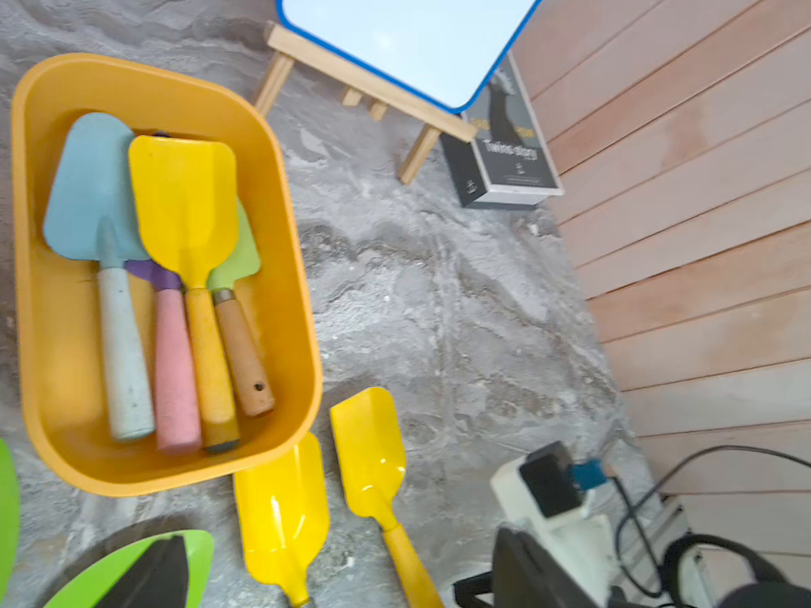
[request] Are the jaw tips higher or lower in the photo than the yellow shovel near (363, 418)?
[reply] In the photo, the jaw tips appear lower than the yellow shovel near (363, 418).
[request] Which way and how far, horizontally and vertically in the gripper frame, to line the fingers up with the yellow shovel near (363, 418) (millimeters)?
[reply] The alignment correction needed for the yellow shovel near (363, 418) in the gripper frame is 18 millimeters right and 159 millimeters down.
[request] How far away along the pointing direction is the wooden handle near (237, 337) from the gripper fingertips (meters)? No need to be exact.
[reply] Roughly 0.21 meters.
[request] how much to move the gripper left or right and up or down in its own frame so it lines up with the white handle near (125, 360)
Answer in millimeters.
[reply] The sideways and vertical offset from the gripper's axis to the white handle near (125, 360) is 130 millimeters left and 69 millimeters down.
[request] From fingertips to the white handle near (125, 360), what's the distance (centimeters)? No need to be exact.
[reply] 22 centimeters away.
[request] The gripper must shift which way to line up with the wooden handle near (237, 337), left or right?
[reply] For the wooden handle near (237, 337), it's left.
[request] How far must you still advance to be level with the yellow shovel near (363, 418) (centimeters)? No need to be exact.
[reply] 22 centimeters from the fingertips.
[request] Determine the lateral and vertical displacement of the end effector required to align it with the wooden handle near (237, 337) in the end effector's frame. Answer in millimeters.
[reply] To center the wooden handle near (237, 337) on the tool axis, the gripper moves 71 millimeters left and 80 millimeters down.
